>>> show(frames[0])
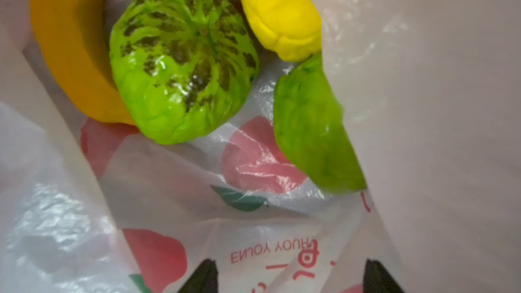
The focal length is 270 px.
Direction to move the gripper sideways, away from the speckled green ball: right.
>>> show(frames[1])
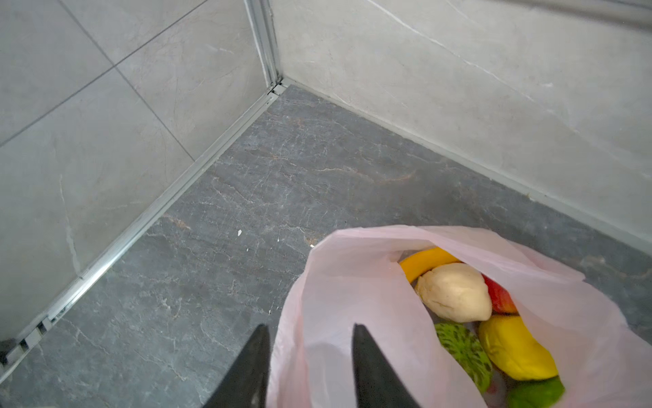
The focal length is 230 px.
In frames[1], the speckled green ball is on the right.
